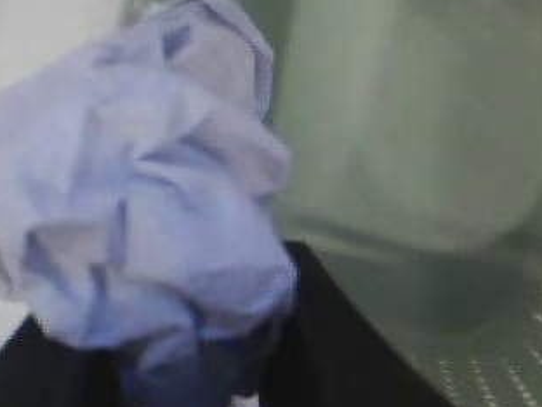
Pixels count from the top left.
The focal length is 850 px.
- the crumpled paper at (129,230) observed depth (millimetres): 91
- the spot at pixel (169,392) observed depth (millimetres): 98
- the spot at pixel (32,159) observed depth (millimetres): 92
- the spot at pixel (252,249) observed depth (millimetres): 96
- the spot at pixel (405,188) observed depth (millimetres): 299
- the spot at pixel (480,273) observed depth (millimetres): 301
